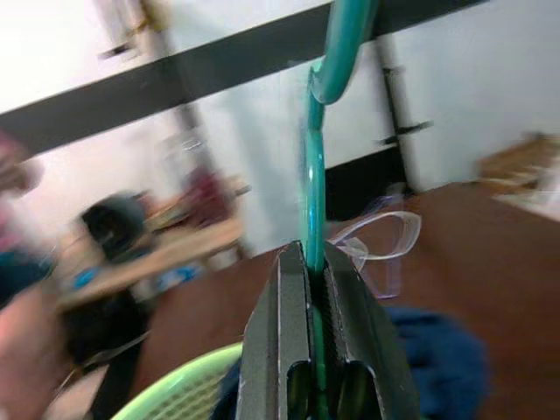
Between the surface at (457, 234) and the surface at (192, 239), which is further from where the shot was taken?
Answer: Between the surface at (192, 239) and the surface at (457, 234), the object deeper in the scene is the surface at (192, 239).
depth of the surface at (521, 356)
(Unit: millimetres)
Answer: Seen from the camera, the surface at (521, 356) lies at a depth of 347 mm.
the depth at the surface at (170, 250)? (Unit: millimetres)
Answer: The depth of the surface at (170, 250) is 1056 mm.
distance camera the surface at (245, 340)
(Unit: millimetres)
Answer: Looking through the camera, the surface at (245, 340) is about 75 mm away.
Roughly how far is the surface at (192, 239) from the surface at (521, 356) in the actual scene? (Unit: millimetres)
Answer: distance from the surface at (192, 239) to the surface at (521, 356) is roughly 894 mm
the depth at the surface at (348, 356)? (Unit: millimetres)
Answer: The surface at (348, 356) has a depth from the camera of 67 mm.
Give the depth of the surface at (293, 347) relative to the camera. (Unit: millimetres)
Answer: The estimated depth of the surface at (293, 347) from the camera is 68 mm.
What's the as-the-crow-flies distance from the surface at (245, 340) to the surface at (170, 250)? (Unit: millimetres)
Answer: In the real scene, the surface at (245, 340) and the surface at (170, 250) are separated by 1038 mm, point to point.
